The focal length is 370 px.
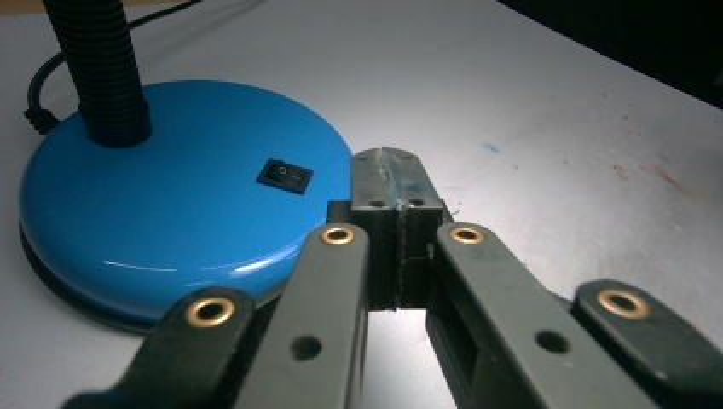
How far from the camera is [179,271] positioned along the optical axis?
126 millimetres

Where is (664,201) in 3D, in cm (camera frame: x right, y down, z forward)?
(21.8, -0.1, 26.2)

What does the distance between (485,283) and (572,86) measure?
1.270 feet

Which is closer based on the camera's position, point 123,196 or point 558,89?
point 123,196

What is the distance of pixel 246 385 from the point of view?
46mm

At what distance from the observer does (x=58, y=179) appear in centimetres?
13.8

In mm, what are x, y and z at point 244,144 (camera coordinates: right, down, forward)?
(-54, -28, 173)

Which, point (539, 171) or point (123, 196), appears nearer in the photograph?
point (123, 196)

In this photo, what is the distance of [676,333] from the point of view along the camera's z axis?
53 millimetres

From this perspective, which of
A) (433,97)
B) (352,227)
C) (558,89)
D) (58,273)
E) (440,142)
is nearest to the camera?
(352,227)

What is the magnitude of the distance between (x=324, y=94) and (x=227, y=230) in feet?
0.50

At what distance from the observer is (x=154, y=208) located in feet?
0.46

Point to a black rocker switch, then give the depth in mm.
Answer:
(285,176), 162 mm

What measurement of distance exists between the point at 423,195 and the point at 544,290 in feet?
0.12

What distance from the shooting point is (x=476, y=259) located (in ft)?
0.23

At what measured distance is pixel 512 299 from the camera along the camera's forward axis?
0.195 feet

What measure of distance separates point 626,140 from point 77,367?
392mm

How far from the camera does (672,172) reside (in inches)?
11.50

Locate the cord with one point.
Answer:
(34,91)
